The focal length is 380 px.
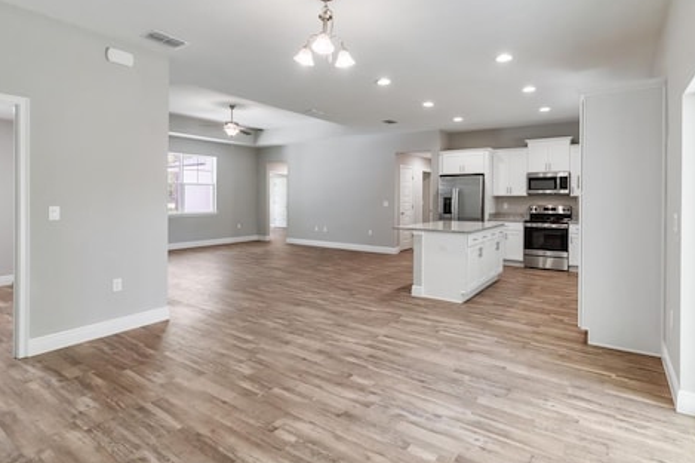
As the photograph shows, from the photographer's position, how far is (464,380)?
2797mm

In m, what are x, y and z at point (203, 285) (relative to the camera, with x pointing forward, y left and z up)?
(5.91, 2.11, -0.77)

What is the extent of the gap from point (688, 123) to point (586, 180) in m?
1.09

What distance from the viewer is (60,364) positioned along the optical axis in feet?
10.7

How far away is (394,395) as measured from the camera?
263cm

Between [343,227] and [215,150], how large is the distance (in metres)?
4.04

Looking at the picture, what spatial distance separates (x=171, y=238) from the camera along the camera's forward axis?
31.1 ft

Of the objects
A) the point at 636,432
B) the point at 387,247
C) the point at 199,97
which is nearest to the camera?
the point at 636,432

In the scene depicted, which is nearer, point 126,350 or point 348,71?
point 126,350

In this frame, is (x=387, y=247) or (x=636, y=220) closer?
(x=636, y=220)

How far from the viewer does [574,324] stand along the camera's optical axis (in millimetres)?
3871

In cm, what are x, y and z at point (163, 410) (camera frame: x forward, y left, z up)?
(255, 113, -110)

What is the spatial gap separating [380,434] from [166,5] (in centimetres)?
341

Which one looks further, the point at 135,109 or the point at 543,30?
the point at 135,109

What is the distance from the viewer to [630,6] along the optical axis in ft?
8.70

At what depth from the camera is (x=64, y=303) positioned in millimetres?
3612

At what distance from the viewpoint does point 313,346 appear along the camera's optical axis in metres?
3.50

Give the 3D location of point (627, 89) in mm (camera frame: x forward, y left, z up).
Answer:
(2853, -2329, 1177)

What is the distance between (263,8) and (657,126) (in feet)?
10.7

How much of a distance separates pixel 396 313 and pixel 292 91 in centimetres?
340

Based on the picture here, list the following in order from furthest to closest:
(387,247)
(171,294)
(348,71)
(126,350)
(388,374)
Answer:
(387,247), (171,294), (348,71), (126,350), (388,374)

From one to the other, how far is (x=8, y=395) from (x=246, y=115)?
6.79 meters

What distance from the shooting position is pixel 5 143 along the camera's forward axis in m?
6.02
